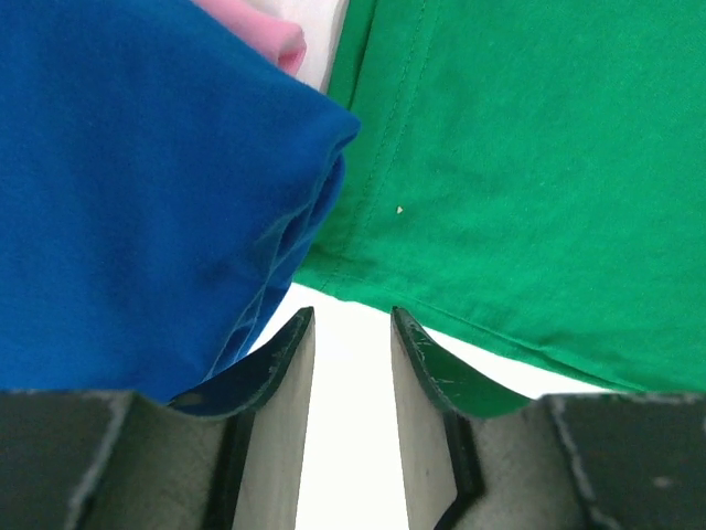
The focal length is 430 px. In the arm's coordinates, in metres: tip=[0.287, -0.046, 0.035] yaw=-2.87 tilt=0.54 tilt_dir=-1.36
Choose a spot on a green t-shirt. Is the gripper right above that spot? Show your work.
Green t-shirt: pixel (523, 203)
Going straight down, the gripper lands at: (349, 285)
Error right in the picture ~ 0.066 m
Error up in the picture ~ 0.032 m
Picture right, in the arm's axes = (cos(yaw), sin(yaw)) = (cos(-2.87), sin(-2.87)) = (-0.963, -0.268)
Picture up, in the arm's axes = (-sin(yaw), cos(yaw)) = (0.268, -0.963)
Move = error right * picture right + error up * picture up = 0.066 * (-0.963, -0.268) + 0.032 * (0.268, -0.963) = (-0.055, -0.049) m
Goal = tip + move = (0.287, -0.046) + (-0.055, -0.049) = (0.232, -0.095) m
Distance to move = sqrt((-0.055)**2 + (-0.049)**2) = 0.074 m
Lined up (within 0.02 m)? 0.074 >= 0.02, so no
